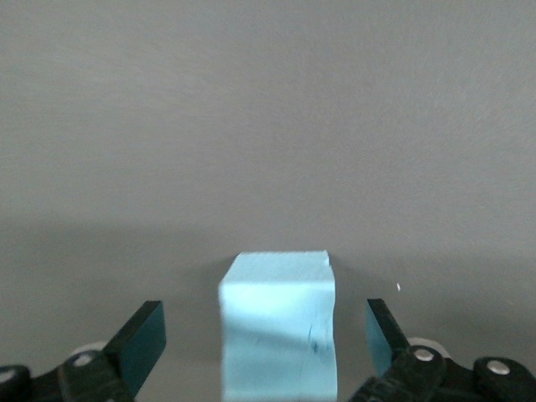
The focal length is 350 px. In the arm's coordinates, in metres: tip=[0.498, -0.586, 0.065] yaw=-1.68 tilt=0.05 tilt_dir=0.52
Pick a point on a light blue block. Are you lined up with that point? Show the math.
Light blue block: at (276, 295)
Spot straight below the gripper: (269, 310)
Error right in the image ≈ 0.004 m
Error up in the image ≈ 0.008 m
Image right, in the arm's axes = (cos(yaw), sin(yaw)) = (cos(-1.68), sin(-1.68)) = (-0.109, -0.994)
Image up, in the arm's axes = (-sin(yaw), cos(yaw)) = (0.994, -0.109)
Move = error right × image right + error up × image up = 0.004 × (-0.109, -0.994) + 0.008 × (0.994, -0.109) = (0.008, -0.005) m
Goal = tip + move = (0.498, -0.586) + (0.008, -0.005) = (0.506, -0.591) m
Distance to move = √(0.008² + (-0.005)²) = 0.009 m
Lined up (within 0.02 m)? 0.009 < 0.02, so yes
